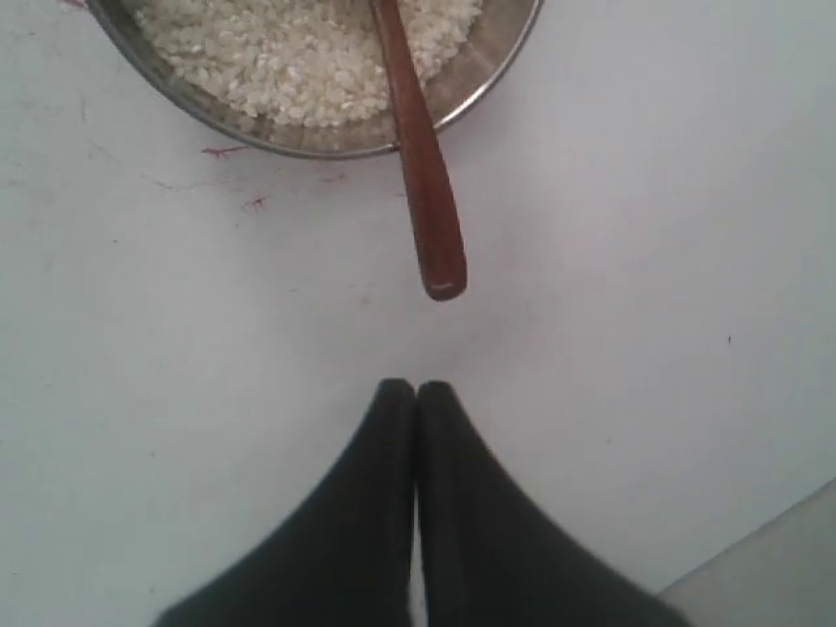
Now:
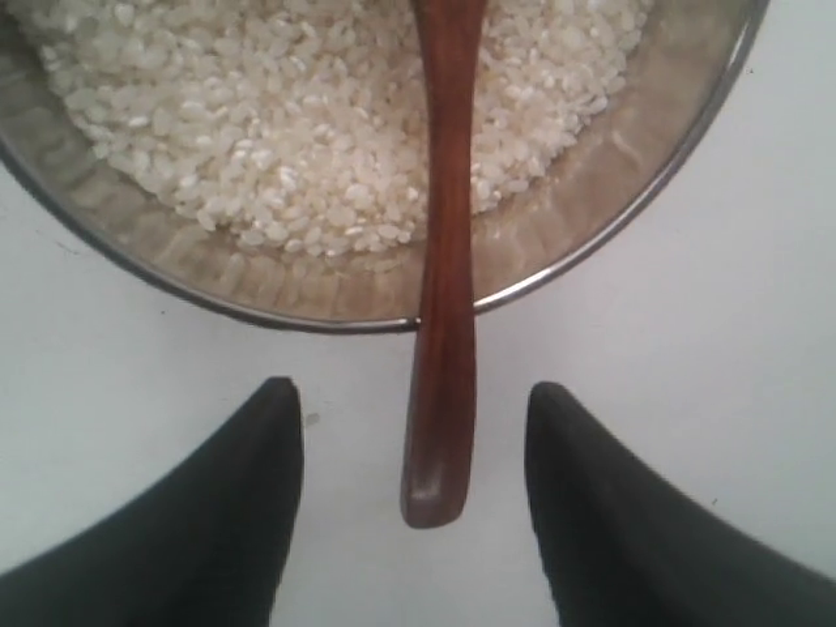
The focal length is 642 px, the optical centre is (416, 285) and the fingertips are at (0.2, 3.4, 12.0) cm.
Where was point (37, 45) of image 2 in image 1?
[132, 11]
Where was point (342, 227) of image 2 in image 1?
[339, 104]
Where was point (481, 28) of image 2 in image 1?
out of view
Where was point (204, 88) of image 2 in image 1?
[230, 22]
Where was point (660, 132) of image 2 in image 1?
out of view
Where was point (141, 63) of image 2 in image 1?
[191, 11]
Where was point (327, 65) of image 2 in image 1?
out of view
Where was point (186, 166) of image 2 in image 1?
[230, 75]
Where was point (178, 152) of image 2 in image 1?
[223, 66]
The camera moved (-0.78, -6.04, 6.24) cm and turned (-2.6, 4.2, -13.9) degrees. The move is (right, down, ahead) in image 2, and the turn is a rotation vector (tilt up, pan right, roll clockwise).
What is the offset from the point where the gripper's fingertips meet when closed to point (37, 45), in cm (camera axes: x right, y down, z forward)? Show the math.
In image 1: (132, 11)
Lens distortion: small
With the camera's turn undone = (132, 11) rotated by (2.6, -4.2, 13.9) degrees = (150, -104)
Shift in y = -104 - 45 = -149 px
Pixels from centre = -104 - 285 = -389 px
Depth = (focal length * move down - pixels from centre * move ahead) / shift = (642 * (-6.04) - (-389) * 6.24) / (-149) = (-3877.68 - (-2427.36)) / (-149) = -1450.32 / (-149) = 9.7 cm
Right of the camera = (x - centre x) * depth / focal length = (37 - 416) * 9.7 / 642 = -5.7 cm
Down from the camera = (y - centre y) * depth / focal length = (45 - 285) * 9.7 / 642 = -3.6 cm
From the fingertips = (right, down, depth) - fingertips = (-5.7, -3.6, 9.7) - (0.2, 3.4, 12.0) = (-5.9, -7.0, -2.3) cm
If I closed now, would that point be between the fingertips? no
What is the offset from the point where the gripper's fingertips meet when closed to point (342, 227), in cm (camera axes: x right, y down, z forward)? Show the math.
In image 1: (339, 104)
Lens distortion: small
With the camera's turn undone = (339, 104) rotated by (2.6, -4.2, 13.9) degrees = (340, 51)
Shift in y = 51 - 227 = -176 px
Pixels from centre = 51 - 285 = -234 px
Depth = (focal length * move down - pixels from centre * move ahead) / shift = (642 * (-6.04) - (-234) * 6.24) / (-176) = (-3877.68 - (-1460.16)) / (-176) = -2417.52 / (-176) = 13.7 cm
Right of the camera = (x - centre x) * depth / focal length = (342 - 416) * 13.7 / 642 = -1.6 cm
Down from the camera = (y - centre y) * depth / focal length = (227 - 285) * 13.7 / 642 = -1.2 cm
From the fingertips = (right, down, depth) - fingertips = (-1.6, -1.2, 13.7) - (0.2, 3.4, 12.0) = (-1.8, -4.6, 1.7) cm
If I closed now, would that point be between the fingertips? no
